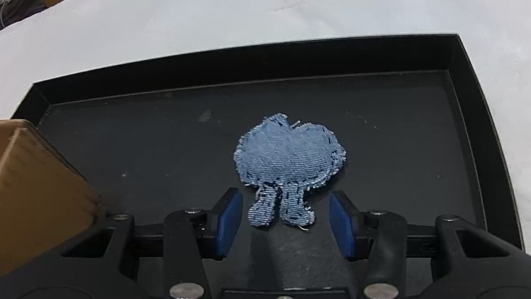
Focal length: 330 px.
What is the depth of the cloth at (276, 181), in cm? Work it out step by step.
Physical span ≈ 6.9 cm
Edge pixels: (254, 225), (306, 123)
Span in the image = sqrt((306 - 254)^2 + (225 - 123)^2) = 114 px
Distance = focal length * physical span / span in the image = 330 * 6.9 / 114 = 20.0 cm
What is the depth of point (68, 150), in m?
0.25
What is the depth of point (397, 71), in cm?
23.1
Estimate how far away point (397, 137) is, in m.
0.20
